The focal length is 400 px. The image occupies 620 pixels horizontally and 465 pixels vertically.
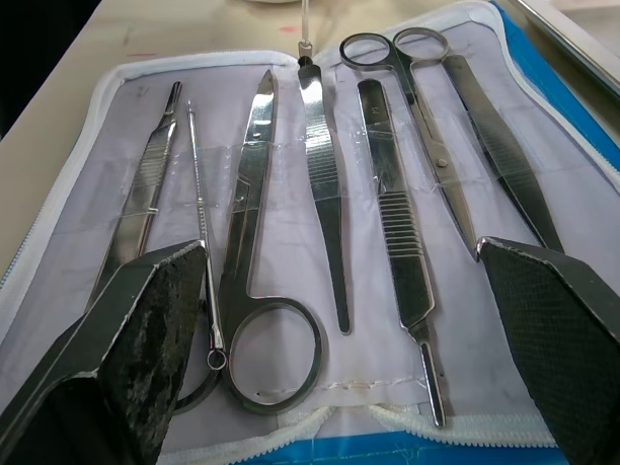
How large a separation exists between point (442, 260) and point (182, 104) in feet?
0.404

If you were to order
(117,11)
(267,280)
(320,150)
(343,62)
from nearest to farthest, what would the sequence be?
(267,280)
(320,150)
(343,62)
(117,11)

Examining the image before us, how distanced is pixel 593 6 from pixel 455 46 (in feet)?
0.251

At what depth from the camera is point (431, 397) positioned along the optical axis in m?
0.087

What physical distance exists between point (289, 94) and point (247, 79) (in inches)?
1.00

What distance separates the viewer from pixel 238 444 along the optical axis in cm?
8.4

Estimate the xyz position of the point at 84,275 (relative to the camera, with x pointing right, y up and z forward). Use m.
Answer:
(-0.065, -0.012, 0.112)

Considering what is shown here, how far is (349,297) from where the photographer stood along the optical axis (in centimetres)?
10.5

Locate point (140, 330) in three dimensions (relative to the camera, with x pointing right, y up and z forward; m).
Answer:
(-0.027, -0.016, 0.063)

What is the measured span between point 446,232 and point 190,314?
0.236 ft

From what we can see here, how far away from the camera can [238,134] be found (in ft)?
0.488

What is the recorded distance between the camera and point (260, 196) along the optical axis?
0.418 ft

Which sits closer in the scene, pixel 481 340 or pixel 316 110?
pixel 481 340

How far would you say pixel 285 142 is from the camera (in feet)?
0.471

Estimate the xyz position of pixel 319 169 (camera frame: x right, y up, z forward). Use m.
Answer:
(0.003, 0.021, 0.133)

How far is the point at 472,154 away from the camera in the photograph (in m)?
0.131

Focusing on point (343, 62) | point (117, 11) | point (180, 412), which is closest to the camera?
point (180, 412)

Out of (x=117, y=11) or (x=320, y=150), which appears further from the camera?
(x=117, y=11)

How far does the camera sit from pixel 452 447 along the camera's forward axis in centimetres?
8.1

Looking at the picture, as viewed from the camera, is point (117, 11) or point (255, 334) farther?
point (117, 11)

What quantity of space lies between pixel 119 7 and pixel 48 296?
22.8cm

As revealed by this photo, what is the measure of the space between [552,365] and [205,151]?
12.1 centimetres

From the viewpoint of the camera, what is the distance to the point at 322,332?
0.099 metres
